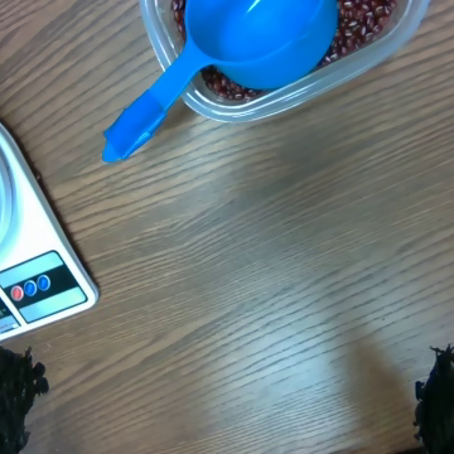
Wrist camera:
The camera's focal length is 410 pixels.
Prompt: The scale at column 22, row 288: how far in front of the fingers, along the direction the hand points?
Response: Roughly 9.0in.

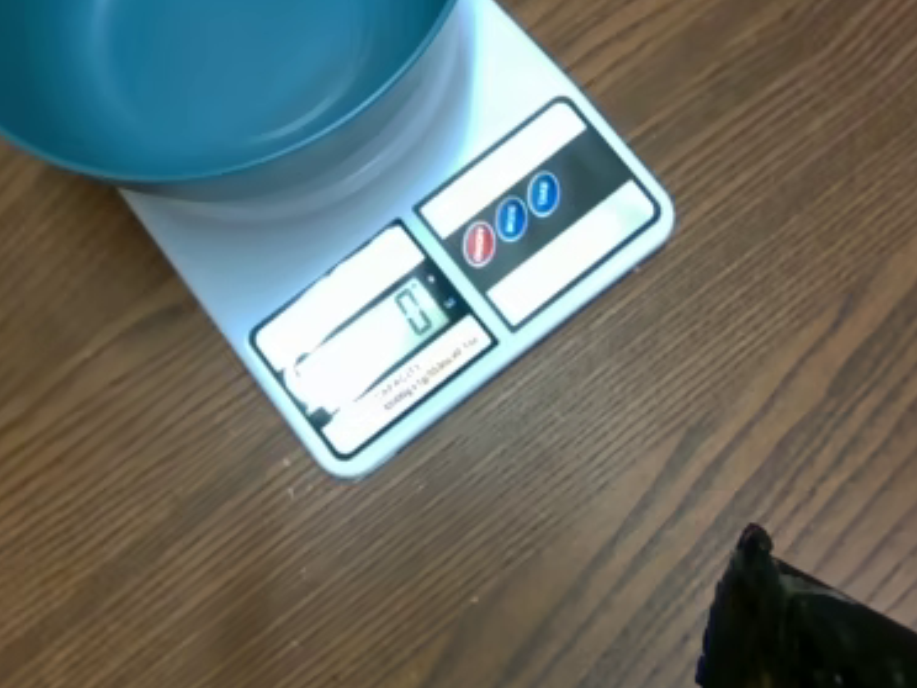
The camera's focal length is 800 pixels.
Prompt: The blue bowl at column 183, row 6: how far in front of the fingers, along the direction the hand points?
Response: Roughly 9.4in.

